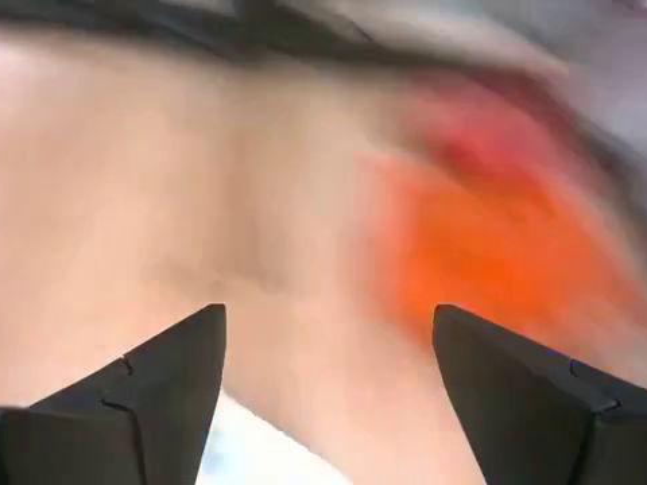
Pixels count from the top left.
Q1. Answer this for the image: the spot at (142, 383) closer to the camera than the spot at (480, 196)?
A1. yes

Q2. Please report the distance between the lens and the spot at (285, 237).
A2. 0.326 m

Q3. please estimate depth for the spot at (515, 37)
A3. 0.663 m

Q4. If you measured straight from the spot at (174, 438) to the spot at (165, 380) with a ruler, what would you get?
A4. 0.013 m

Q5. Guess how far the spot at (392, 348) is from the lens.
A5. 0.292 m

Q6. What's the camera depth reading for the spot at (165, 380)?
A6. 0.066 m

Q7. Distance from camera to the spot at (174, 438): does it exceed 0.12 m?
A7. no

